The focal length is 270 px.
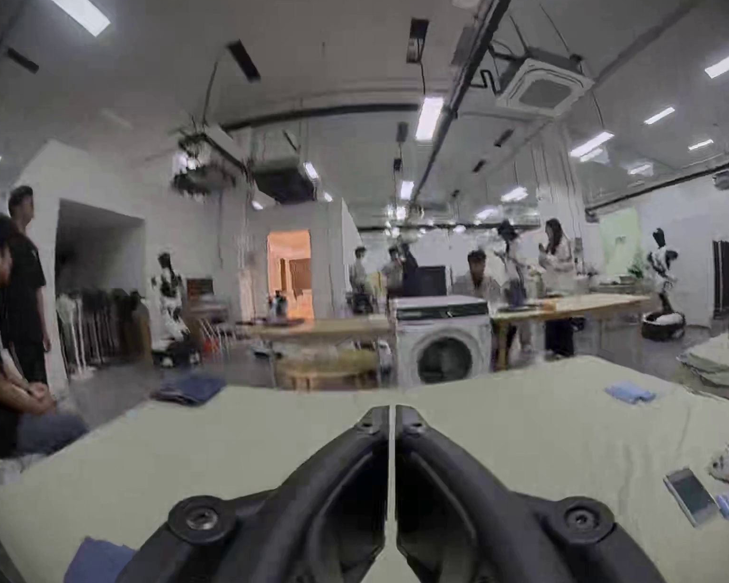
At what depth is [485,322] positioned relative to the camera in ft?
4.97

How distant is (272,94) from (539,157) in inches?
268.55

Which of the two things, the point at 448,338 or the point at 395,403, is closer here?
the point at 395,403

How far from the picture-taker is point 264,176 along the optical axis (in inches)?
198.35

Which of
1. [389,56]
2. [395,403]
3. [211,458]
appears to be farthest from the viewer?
[389,56]

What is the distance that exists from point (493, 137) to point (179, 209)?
28.181 feet

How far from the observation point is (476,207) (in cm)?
901.7

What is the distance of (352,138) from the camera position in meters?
7.12

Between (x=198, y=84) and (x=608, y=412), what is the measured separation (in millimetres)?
7232

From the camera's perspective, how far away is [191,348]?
124.95 inches

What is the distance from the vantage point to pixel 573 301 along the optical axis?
5.884 feet

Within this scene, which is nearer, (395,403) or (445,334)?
(395,403)

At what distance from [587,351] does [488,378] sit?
2683 millimetres

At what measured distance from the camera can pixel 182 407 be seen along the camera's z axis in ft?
2.61

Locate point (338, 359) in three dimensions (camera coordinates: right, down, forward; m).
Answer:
(-0.200, 0.519, 2.008)

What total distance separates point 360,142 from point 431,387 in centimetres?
795.4

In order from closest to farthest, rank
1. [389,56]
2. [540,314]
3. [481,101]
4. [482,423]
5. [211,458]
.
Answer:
[211,458] → [482,423] → [540,314] → [389,56] → [481,101]

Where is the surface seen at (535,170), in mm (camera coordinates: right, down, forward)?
(4568, -3313, 5848)

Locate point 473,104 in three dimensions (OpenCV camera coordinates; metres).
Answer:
(2.617, -4.686, 5.276)

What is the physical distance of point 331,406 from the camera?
2.995ft

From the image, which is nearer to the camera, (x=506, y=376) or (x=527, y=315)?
(x=506, y=376)

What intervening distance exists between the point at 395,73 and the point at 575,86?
12.255 feet

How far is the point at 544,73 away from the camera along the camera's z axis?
6.230ft
